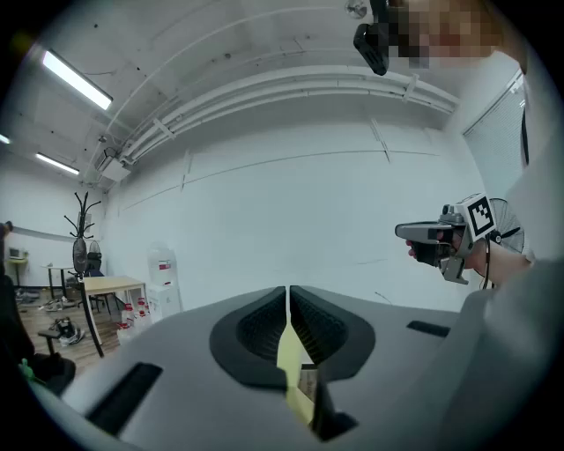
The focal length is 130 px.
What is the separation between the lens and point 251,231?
1239 mm

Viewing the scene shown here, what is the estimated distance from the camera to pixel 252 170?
1.350m

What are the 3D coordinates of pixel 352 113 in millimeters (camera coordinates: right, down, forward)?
(887, -1423, 1304)

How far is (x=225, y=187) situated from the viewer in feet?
4.514

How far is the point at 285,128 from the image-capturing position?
1397 millimetres

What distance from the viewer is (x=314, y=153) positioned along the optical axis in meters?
1.269

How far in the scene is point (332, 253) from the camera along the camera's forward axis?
1.084 metres

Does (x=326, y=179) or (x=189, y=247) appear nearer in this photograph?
(x=326, y=179)

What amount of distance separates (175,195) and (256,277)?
1.553 m

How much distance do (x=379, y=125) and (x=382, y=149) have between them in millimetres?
412

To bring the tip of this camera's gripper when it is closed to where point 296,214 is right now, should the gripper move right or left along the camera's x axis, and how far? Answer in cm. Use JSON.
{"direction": "right", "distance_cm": 11.4}

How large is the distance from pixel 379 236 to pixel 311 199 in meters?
0.704

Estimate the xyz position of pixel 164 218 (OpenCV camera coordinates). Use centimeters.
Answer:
(-165.2, -6.3, 149.1)

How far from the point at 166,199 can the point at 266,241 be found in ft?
5.368

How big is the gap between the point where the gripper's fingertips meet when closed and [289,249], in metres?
1.058

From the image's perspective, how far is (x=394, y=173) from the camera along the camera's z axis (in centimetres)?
109.0

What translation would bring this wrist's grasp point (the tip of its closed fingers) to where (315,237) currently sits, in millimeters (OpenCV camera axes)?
(277, 68, 1020)

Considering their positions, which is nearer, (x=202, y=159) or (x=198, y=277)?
(x=198, y=277)

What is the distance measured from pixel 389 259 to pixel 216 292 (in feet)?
5.583

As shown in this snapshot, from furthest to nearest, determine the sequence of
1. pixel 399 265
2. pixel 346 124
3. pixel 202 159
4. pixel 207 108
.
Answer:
pixel 202 159 > pixel 346 124 > pixel 207 108 > pixel 399 265

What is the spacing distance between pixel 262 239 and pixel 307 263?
1.508 ft

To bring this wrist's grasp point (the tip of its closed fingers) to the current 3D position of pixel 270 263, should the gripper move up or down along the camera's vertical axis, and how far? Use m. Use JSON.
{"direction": "down", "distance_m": 0.310}

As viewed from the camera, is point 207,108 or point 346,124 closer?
point 207,108

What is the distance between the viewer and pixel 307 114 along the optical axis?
1.392 meters

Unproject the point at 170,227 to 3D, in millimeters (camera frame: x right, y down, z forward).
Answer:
(-1477, 56, 1441)

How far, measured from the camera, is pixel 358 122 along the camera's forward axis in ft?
4.145

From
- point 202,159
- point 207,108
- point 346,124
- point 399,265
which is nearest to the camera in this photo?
point 399,265
